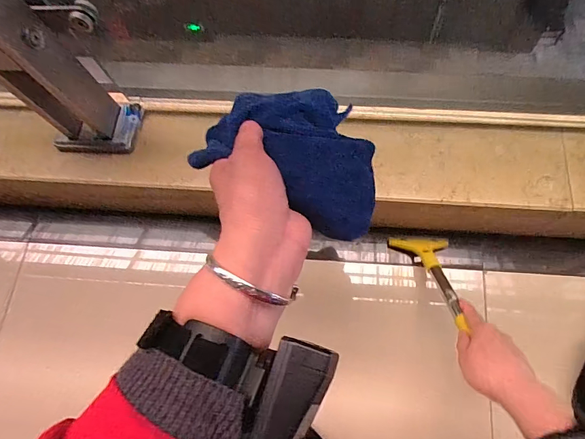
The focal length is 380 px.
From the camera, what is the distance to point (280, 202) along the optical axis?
246 millimetres

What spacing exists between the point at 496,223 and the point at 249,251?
46.5 cm

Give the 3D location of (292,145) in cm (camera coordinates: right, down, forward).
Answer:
(0.1, -5.7, 29.2)

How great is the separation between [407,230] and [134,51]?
0.519 meters

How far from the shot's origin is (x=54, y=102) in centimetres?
55.0

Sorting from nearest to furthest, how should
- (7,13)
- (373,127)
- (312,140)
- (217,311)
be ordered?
(217,311) → (312,140) → (7,13) → (373,127)

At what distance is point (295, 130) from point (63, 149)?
1.614ft

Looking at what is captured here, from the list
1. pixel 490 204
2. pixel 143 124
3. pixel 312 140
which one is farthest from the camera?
pixel 143 124

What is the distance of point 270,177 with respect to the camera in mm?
249

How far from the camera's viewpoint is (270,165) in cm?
25.7

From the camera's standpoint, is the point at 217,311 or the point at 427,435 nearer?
the point at 217,311

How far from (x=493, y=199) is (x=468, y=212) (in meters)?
0.045

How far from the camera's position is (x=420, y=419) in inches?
23.14

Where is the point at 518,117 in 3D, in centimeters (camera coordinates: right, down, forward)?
(34.9, -15.7, 55.4)

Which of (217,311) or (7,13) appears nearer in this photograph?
(217,311)

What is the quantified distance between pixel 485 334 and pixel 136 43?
0.633 meters

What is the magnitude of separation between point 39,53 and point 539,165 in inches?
26.47

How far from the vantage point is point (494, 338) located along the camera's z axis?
1.308 ft

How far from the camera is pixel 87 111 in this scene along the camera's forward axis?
1.890ft

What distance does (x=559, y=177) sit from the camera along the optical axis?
51.5 centimetres

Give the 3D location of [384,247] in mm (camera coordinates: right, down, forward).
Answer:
(162, 48, 650)

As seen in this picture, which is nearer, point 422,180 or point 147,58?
point 422,180

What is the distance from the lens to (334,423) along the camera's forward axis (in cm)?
60.0
